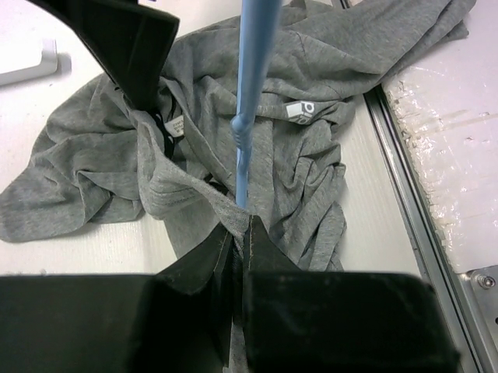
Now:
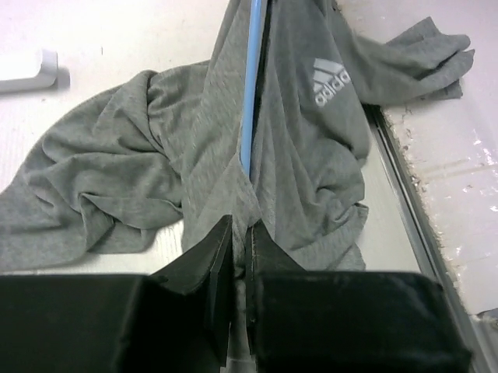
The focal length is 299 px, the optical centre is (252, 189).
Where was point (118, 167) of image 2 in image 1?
[107, 145]
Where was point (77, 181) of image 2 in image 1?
[74, 160]
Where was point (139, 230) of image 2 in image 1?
[131, 201]
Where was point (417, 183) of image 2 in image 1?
[408, 139]
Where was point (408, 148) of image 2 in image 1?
[399, 102]
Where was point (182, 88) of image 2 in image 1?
hidden
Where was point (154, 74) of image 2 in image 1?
hidden
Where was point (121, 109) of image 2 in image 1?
[104, 92]
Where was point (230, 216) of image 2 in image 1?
moved
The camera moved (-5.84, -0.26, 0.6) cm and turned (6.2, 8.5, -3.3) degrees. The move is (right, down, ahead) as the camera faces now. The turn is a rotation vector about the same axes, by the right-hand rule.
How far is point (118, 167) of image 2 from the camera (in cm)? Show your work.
Match in image 1: (107, 145)
Lens distortion: small
Corrected for the turn = (107, 145) rotated by (-6.2, -8.5, 3.3) degrees = (52, 165)
Disparity in x = 52 - 118 = -66 px
Pixels from centre = 52 - 252 = -200 px
Depth = (focal length * move right - pixels from centre * move ahead) / disparity = (299 * (-5.84) - (-200) * 0.6) / (-66) = (-1746.16 - (-120)) / (-66) = -1626.16 / (-66) = 24.6 cm
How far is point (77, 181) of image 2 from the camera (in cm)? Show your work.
Match in image 1: (74, 160)
Lens distortion: small
Corrected for the turn = (74, 160) rotated by (-6.2, -8.5, 3.3) degrees = (10, 179)
Disparity in x = 10 - 77 = -67 px
Pixels from centre = 10 - 252 = -242 px
Depth = (focal length * move right - pixels from centre * move ahead) / disparity = (299 * (-5.84) - (-242) * 0.6) / (-67) = (-1746.16 - (-145.2)) / (-67) = -1600.96 / (-67) = 23.9 cm
